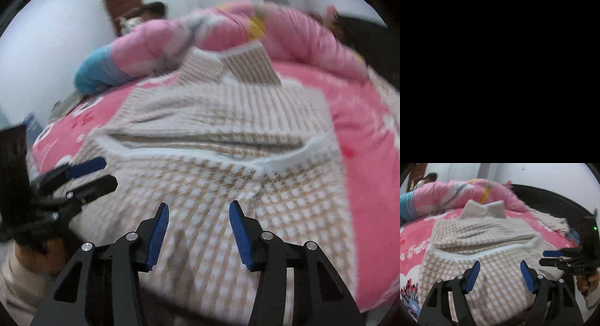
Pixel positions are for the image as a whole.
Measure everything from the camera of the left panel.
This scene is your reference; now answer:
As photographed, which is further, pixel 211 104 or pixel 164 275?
pixel 211 104

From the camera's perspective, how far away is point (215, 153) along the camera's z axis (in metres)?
0.164

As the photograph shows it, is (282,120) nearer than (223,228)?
No

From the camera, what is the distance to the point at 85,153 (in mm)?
239

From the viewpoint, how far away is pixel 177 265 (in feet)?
0.355

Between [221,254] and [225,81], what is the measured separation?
253mm

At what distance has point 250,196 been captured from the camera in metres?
0.132

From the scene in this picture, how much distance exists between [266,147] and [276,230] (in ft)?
0.260

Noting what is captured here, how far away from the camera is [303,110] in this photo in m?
0.174

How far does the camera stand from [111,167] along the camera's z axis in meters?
0.197

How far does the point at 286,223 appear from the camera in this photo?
108 millimetres

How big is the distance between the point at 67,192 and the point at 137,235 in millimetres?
88

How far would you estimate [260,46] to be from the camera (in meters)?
0.222

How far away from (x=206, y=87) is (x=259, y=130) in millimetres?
138

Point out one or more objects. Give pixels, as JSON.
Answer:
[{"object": "pink sheet", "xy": [366, 151]}]

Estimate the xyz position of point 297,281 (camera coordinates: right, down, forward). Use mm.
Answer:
(48, 57, 50)

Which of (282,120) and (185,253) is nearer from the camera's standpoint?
(185,253)

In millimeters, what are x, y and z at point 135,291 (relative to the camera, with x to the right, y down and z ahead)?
(-23, 47, 40)
